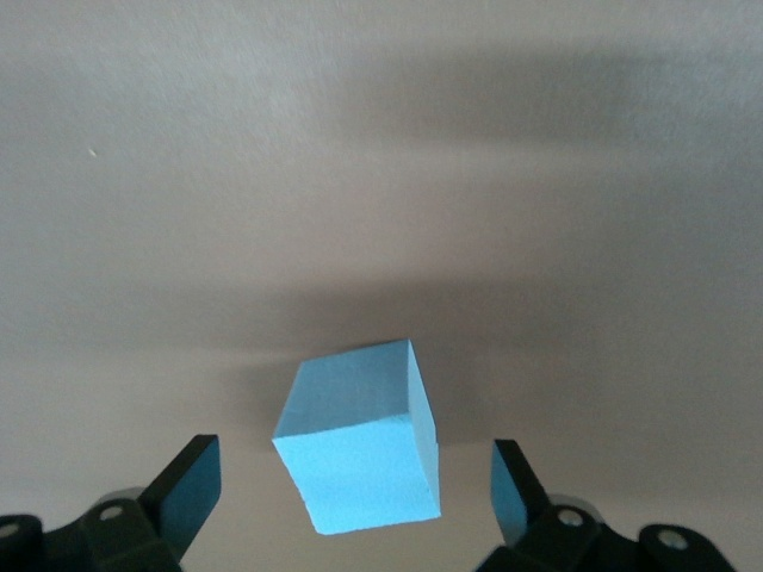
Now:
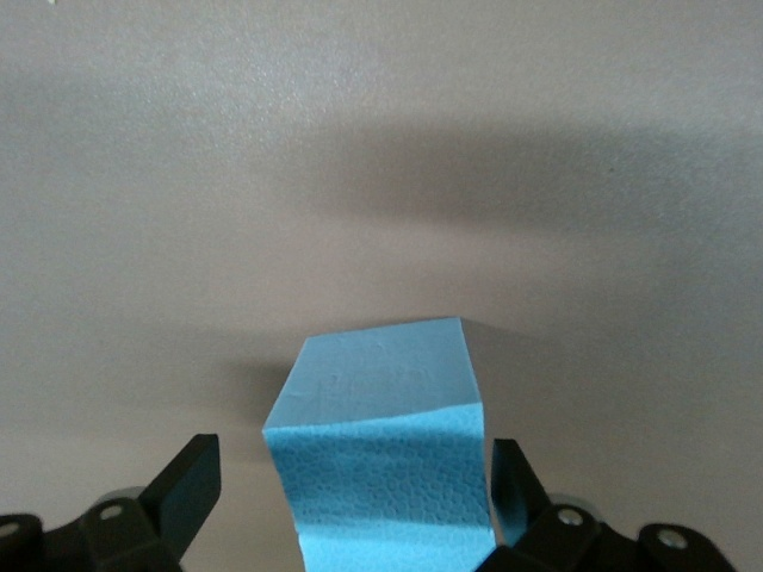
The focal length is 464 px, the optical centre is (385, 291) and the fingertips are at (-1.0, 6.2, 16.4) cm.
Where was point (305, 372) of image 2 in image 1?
[300, 392]
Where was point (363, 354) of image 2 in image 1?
[339, 376]
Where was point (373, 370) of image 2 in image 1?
[345, 388]
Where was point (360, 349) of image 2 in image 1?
[338, 371]
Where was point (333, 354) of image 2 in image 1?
[319, 376]
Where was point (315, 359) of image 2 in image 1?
[307, 381]
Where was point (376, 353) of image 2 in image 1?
[348, 374]
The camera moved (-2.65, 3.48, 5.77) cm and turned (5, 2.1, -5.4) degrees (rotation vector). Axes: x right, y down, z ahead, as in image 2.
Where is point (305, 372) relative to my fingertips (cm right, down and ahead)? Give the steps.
Same point in image 1: (300, 392)
Lens distortion: small
Corrected for the turn = (300, 392) rotated by (-5, -2.1, 5.4) degrees = (269, 427)
Disparity in y = 427 − 372 = 55 px
Pixels from centre = 427 − 291 = 136 px
Depth = (focal length × move down − pixels from centre × move ahead) ÷ disparity = (464 × 3.48 − 136 × 5.77) ÷ 55 = (1614.72 − 784.72) ÷ 55 = 830 ÷ 55 = 15.1 cm
Right of the camera = (x − centre x) × depth ÷ focal length = (305 − 385) × 15.1 ÷ 464 = -2.6 cm
Down from the camera = (y − centre y) × depth ÷ focal length = (372 − 291) × 15.1 ÷ 464 = 2.6 cm
Offset = (right, down, depth) − fingertips = (-2.6, 2.6, 15.1) − (-1.0, 6.2, 16.4) = (-1.6, -3.6, -1.3) cm
Would the fingertips close on that exact spot? no
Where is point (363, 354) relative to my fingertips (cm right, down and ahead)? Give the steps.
Same point in image 1: (339, 376)
Lens distortion: small
Corrected for the turn = (339, 376) rotated by (-5, -2.1, 5.4) degrees = (311, 413)
Disparity in y = 413 − 354 = 59 px
Pixels from centre = 413 − 291 = 122 px
Depth = (focal length × move down − pixels from centre × move ahead) ÷ disparity = (464 × 3.48 − 122 × 5.77) ÷ 59 = (1614.72 − 703.94) ÷ 59 = 910.78 ÷ 59 = 15.4 cm
Right of the camera = (x − centre x) × depth ÷ focal length = (363 − 385) × 15.4 ÷ 464 = -0.7 cm
Down from the camera = (y − centre y) × depth ÷ focal length = (354 − 291) × 15.4 ÷ 464 = 2.1 cm
Offset = (right, down, depth) − fingertips = (-0.7, 2.1, 15.4) − (-1.0, 6.2, 16.4) = (0.3, -4.1, -1.0) cm
Would the fingertips close on that exact spot? no
